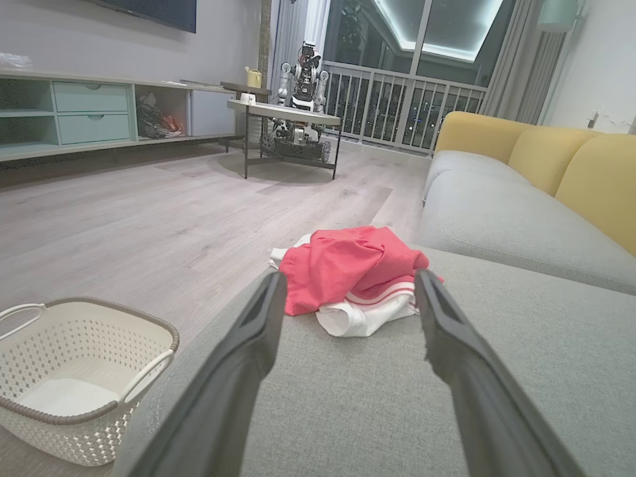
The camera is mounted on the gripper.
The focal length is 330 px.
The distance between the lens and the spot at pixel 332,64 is 3.41 m.
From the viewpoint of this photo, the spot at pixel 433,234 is 0.82 m away.
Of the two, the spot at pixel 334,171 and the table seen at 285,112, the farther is the spot at pixel 334,171.
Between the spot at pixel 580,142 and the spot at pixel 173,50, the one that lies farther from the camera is the spot at pixel 173,50.
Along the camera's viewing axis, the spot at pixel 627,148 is 0.97 m out.
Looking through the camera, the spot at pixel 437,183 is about 1.36 m away.
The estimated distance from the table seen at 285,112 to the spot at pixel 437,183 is 1.06 m.
